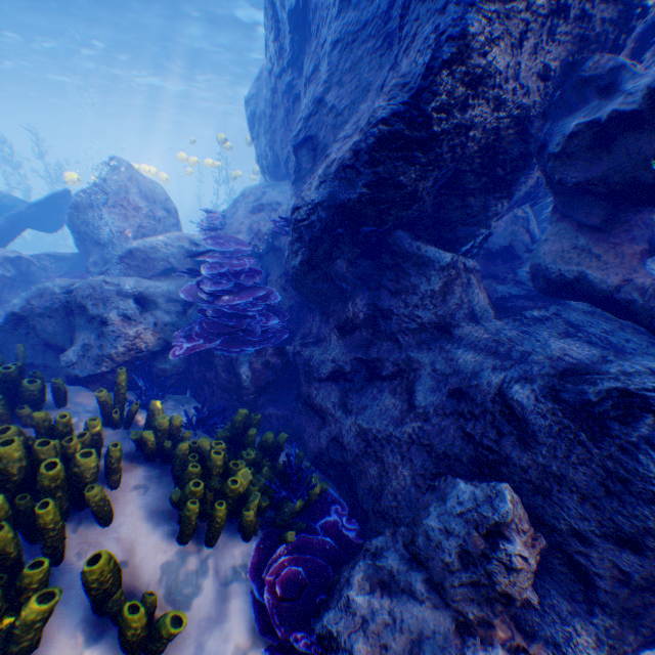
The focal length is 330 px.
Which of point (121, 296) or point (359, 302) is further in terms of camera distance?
point (121, 296)

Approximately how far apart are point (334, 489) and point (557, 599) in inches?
96.9

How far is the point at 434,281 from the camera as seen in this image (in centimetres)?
405

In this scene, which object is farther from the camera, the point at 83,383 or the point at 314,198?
the point at 83,383

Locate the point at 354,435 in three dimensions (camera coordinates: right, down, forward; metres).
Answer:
(0.34, 1.36, 4.11)

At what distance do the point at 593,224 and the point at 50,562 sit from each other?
18.5 feet

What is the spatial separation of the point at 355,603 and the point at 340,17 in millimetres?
7676

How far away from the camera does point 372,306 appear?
4.53 meters

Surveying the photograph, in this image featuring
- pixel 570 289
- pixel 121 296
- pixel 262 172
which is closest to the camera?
pixel 570 289

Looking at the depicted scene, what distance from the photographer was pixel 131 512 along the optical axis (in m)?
3.08

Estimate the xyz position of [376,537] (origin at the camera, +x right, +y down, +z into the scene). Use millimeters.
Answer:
(425, 1838, 2861)

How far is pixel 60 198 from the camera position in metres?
12.2

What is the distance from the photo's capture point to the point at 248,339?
5059mm

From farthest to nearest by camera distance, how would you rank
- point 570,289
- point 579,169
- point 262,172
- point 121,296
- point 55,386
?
point 262,172 → point 121,296 → point 55,386 → point 570,289 → point 579,169

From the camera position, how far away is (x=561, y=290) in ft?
12.6

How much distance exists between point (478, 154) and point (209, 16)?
20252mm

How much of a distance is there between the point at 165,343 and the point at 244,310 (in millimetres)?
1645

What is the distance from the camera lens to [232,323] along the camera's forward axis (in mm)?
4855

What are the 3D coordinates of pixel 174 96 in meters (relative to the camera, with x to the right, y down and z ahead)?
(-13.67, -20.62, 29.27)

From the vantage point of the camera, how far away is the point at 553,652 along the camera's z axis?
8.02 ft

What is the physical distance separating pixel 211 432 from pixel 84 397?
198 cm

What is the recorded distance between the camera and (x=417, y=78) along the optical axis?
304cm

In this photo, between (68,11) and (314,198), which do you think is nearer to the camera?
(314,198)
